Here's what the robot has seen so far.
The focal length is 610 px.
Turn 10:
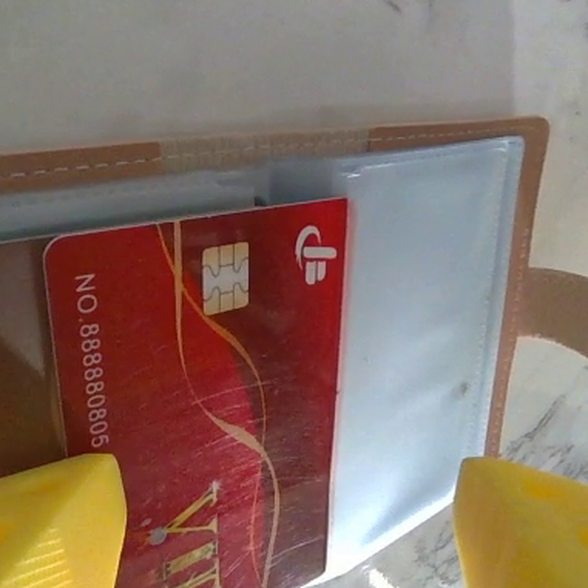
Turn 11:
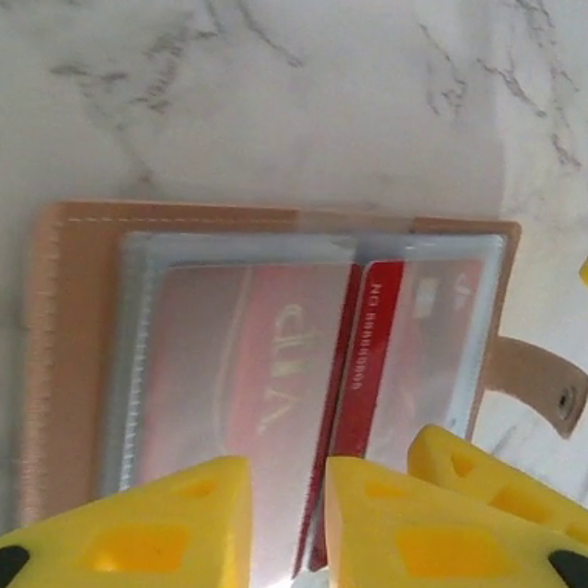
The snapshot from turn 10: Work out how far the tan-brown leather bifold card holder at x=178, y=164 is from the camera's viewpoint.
9.9 cm
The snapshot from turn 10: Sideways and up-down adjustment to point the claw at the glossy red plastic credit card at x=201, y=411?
left 1.5 cm, up 0.8 cm
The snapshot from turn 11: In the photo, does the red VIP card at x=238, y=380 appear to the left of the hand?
yes
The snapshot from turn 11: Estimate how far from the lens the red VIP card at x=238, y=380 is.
13.1 cm
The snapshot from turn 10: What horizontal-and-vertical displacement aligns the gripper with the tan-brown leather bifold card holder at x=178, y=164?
left 1.9 cm, up 4.3 cm
